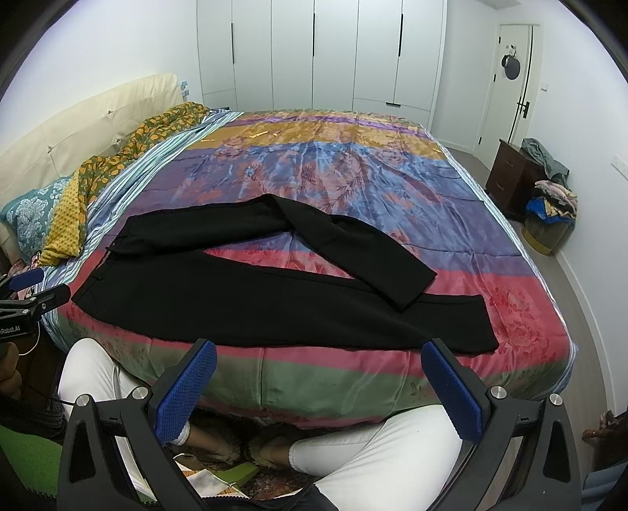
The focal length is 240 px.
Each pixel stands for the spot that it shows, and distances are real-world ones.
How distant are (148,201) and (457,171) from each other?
119.3 cm

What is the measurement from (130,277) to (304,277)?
1.327 feet

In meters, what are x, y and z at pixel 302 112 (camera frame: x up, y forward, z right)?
(1.059, 1.376, -0.102)

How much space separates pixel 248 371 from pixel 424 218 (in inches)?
21.69

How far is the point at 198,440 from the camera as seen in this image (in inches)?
17.21

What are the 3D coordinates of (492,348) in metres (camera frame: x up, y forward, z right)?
(-0.135, 0.321, 0.303)

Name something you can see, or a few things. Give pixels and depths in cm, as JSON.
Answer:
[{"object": "shiny bedspread", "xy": [298, 138], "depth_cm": 100.4}]

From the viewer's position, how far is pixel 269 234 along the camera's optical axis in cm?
54.9

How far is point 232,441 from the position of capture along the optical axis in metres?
0.50

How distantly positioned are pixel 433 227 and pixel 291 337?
0.46 meters

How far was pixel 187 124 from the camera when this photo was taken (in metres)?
1.15

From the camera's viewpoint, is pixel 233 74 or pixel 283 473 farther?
pixel 233 74

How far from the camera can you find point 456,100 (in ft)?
6.25

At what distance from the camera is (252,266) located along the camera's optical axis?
1.532ft

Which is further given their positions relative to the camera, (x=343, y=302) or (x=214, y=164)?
(x=214, y=164)

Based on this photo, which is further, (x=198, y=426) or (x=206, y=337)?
(x=198, y=426)

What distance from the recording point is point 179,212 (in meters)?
0.60

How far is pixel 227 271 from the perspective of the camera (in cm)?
45.0
